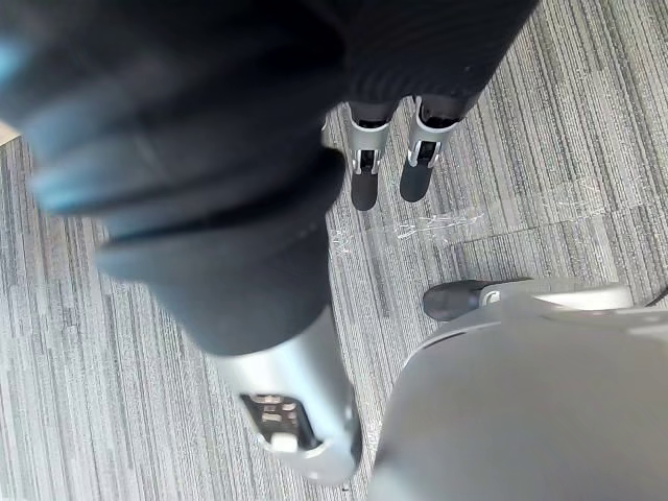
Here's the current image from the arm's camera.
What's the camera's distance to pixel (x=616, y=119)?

Approximately 508 mm.

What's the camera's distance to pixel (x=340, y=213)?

Approximately 646 mm.

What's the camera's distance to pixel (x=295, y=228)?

Approximately 49 mm.

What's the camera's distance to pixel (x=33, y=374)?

Approximately 1002 mm.

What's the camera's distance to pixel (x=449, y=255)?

Approximately 577 mm.

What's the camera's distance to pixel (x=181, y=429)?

Approximately 780 mm.

